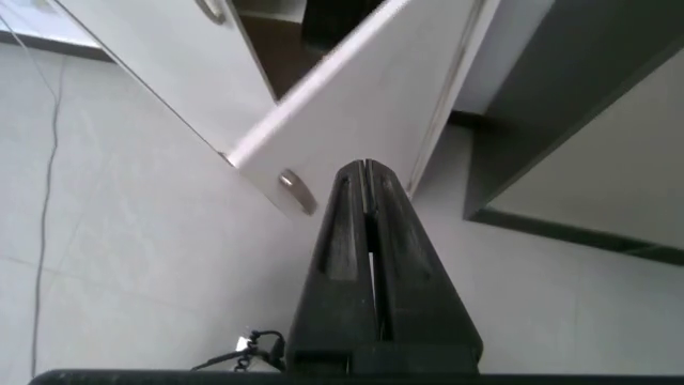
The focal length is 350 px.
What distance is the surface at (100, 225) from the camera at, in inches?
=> 45.8 inches.
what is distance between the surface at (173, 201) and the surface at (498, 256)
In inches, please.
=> 40.2 inches.
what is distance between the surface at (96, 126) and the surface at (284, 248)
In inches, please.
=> 32.9 inches.
